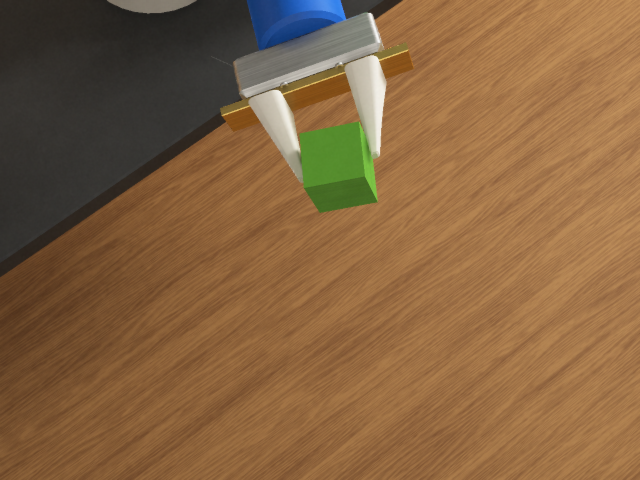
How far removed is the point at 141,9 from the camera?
833 millimetres

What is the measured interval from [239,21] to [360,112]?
0.35 m

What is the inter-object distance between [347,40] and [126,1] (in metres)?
0.35

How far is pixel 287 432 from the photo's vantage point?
156.1 cm

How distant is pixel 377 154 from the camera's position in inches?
20.54

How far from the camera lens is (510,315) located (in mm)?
1616

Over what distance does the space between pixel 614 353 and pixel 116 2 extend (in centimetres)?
110.4

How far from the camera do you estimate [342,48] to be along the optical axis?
1.765 ft

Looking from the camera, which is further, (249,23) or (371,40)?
(249,23)

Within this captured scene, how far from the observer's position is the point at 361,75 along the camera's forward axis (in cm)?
52.8

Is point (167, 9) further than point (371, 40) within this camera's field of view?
Yes

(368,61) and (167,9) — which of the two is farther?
(167,9)

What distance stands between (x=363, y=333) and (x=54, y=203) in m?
0.89

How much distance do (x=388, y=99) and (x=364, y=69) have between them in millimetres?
1217

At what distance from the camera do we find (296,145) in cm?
53.3

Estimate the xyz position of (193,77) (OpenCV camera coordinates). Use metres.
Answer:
(-0.112, -0.144, 0.825)

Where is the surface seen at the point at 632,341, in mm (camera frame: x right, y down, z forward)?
(537, 175, 1603)

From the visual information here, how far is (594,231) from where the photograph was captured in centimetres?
165.8

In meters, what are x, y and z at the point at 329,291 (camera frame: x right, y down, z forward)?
(0.017, 0.090, 1.628)

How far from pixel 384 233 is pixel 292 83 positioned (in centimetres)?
112.5

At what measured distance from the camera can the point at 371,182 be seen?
1.705 ft
